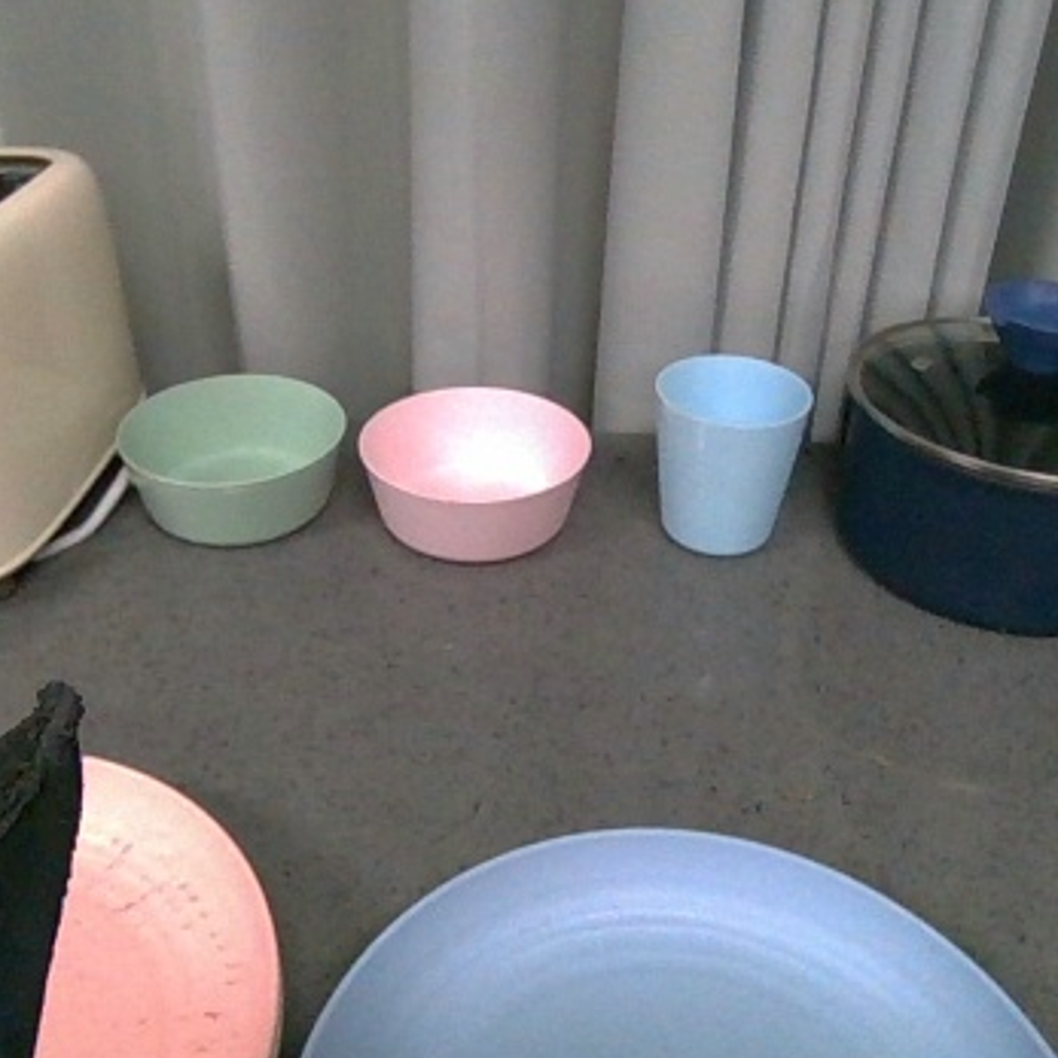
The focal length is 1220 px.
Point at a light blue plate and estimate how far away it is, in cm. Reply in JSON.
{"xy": [687, 1022], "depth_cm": 38.4}
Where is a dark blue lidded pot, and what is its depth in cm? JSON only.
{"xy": [1022, 492], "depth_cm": 52.6}
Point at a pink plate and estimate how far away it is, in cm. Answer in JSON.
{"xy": [153, 949], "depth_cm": 39.8}
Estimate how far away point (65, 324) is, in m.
0.61
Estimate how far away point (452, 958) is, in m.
0.39
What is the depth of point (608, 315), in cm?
70.7
